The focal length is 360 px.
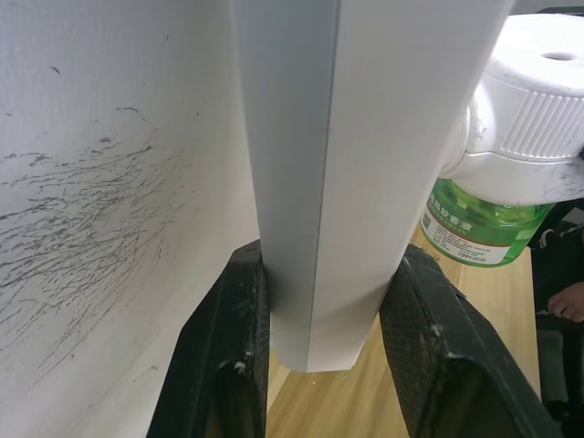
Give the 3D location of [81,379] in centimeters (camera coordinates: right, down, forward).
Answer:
(-6.6, 5.1, 11.2)

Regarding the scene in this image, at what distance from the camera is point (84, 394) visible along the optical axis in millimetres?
117

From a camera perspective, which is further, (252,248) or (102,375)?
(102,375)

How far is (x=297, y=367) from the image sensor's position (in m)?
0.109

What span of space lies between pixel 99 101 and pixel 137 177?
2.5 centimetres

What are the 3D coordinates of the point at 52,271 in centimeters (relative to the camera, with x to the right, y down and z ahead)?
(-5.6, 1.2, 8.3)

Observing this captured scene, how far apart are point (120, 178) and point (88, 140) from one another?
1.6 centimetres

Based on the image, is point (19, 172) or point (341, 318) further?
point (341, 318)

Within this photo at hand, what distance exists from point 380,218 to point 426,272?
0.019m

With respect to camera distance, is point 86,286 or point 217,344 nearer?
point 217,344

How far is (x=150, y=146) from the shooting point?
0.092 m

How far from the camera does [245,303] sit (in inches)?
2.61

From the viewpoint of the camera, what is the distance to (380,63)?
47 mm

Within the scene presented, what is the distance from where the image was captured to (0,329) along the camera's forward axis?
0.251 ft

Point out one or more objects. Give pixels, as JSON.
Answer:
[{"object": "green liquid bottle", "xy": [479, 234]}]

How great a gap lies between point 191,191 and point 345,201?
2.89 inches

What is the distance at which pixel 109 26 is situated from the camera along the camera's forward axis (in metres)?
0.067

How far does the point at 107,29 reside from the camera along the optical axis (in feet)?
0.219
